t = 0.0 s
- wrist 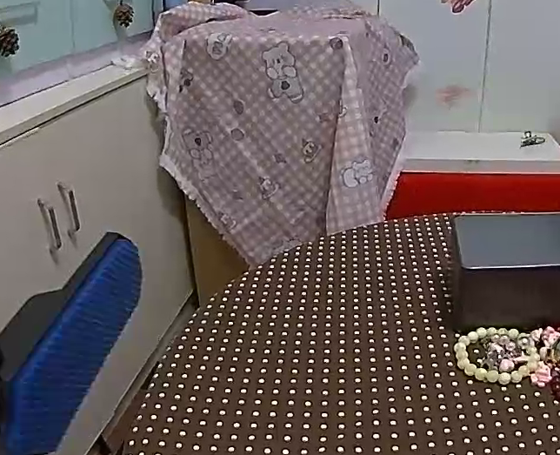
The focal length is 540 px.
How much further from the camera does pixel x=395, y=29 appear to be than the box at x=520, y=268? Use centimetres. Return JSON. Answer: {"value_cm": 118.0}
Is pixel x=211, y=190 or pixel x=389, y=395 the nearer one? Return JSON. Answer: {"value": "pixel x=389, y=395"}
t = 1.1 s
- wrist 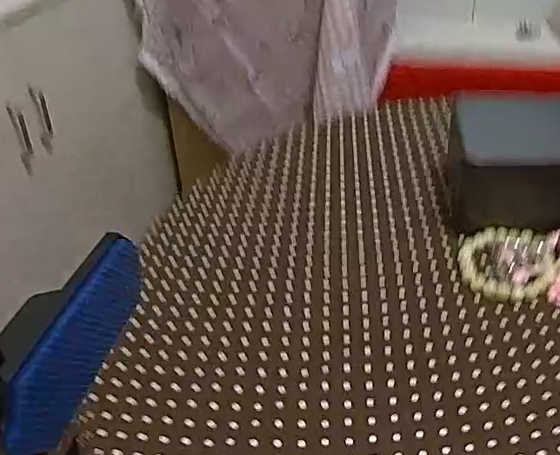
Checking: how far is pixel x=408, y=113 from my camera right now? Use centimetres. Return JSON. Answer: {"value_cm": 52.4}
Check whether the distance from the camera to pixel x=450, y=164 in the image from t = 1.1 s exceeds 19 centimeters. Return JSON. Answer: {"value": true}
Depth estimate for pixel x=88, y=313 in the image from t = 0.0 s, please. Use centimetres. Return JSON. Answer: {"value_cm": 9.7}
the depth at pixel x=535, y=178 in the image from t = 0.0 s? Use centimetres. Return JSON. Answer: {"value_cm": 152.0}
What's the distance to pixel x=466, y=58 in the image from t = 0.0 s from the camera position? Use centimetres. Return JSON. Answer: {"value_cm": 173.1}
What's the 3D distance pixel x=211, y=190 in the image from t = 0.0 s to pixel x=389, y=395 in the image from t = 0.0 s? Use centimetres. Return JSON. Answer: {"value_cm": 101.2}
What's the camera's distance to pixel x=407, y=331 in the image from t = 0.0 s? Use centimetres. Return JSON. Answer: {"value_cm": 44.7}
